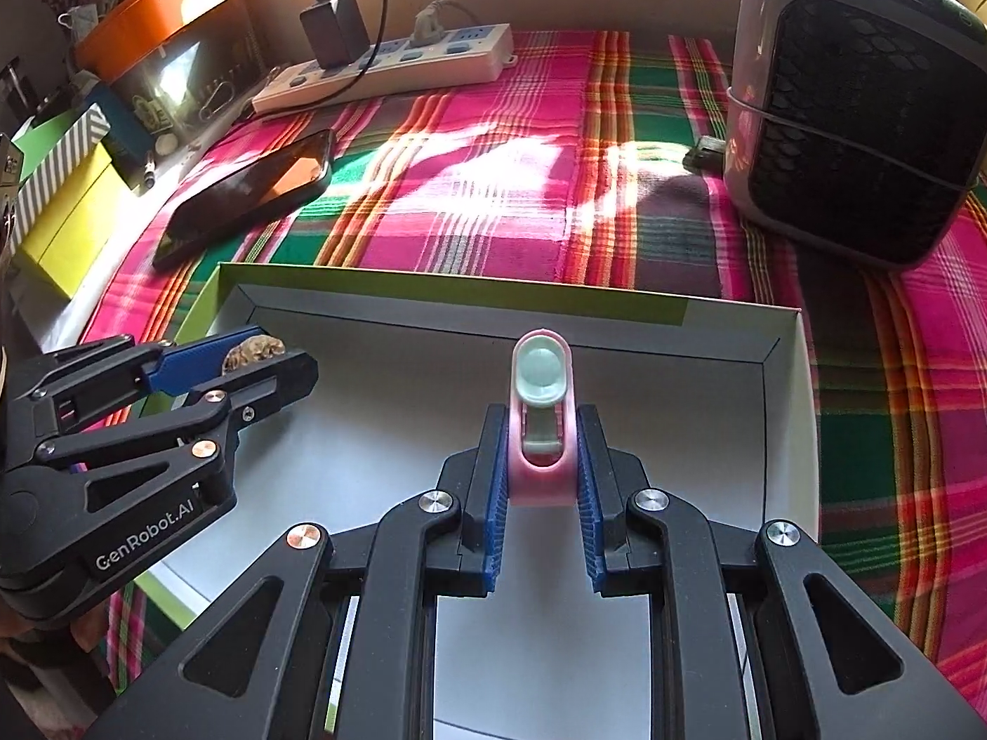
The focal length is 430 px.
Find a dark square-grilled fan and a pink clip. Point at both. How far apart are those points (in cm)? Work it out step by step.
Dark square-grilled fan: at (865, 83), depth ≈ 10.3 cm
Pink clip: at (541, 388), depth ≈ 11.4 cm
Offset in the image plane ≈ 15.1 cm
Depth offset = 11.4 − 10.3 = 1.1 cm
Distance = √(offset in the image plane² + depth offset²) = √(15.1² + 1.1²) = 15.1 cm
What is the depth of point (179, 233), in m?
0.234
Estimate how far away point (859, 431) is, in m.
0.126
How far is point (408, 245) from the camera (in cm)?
20.1
